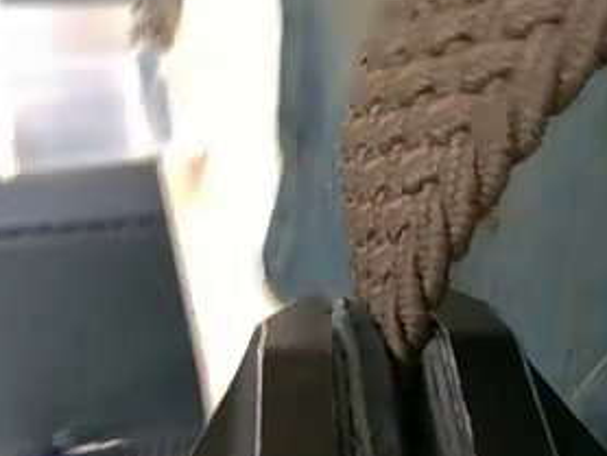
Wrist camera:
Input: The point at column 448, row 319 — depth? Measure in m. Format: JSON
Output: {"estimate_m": 0.075}
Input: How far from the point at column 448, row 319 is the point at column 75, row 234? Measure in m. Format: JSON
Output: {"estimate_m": 0.819}
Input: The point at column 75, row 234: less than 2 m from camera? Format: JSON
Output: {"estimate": true}
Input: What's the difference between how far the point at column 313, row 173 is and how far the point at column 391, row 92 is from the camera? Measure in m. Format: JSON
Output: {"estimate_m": 0.292}
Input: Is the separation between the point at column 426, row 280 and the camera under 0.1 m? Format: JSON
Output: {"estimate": true}
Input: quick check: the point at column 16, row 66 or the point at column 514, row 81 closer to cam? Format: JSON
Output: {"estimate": "point at column 514, row 81"}
